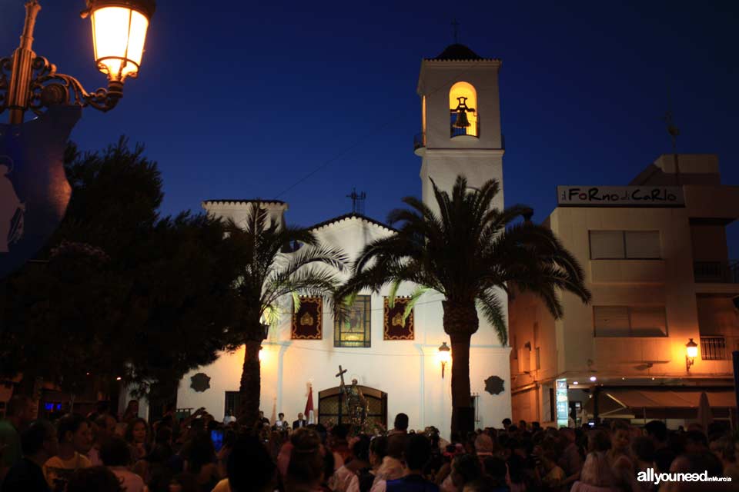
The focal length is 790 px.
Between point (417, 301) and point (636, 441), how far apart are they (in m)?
24.3

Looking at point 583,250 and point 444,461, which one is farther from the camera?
point 583,250

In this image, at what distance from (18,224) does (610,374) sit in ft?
90.6

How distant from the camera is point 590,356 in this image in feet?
99.0

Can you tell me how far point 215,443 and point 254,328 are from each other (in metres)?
11.5

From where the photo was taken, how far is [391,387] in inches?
1244

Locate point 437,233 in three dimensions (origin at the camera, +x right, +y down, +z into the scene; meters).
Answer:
(1.92, -0.36, 22.23)

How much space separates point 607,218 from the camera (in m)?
31.6

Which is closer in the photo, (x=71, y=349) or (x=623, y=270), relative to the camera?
(x=71, y=349)

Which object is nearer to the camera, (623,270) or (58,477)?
(58,477)

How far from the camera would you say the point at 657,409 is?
27688 mm

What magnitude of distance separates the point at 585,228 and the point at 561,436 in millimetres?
21808

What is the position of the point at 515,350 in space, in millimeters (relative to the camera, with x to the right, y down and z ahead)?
(7129, 5135, 38594)

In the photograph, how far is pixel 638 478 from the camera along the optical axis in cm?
799

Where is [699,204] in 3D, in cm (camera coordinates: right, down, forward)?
(1323, -168, 3167)

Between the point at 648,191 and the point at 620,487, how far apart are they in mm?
26422

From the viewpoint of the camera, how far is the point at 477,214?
22.3 m

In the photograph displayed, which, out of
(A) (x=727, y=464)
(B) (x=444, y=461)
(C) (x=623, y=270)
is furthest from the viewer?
(C) (x=623, y=270)

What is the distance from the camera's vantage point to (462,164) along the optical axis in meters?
32.9

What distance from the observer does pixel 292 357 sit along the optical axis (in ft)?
104

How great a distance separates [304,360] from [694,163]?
1921 cm

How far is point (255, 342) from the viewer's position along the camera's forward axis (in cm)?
2509

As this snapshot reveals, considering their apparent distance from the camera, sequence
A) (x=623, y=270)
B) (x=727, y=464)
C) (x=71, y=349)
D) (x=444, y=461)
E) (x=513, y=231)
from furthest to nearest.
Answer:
1. (x=623, y=270)
2. (x=513, y=231)
3. (x=71, y=349)
4. (x=444, y=461)
5. (x=727, y=464)
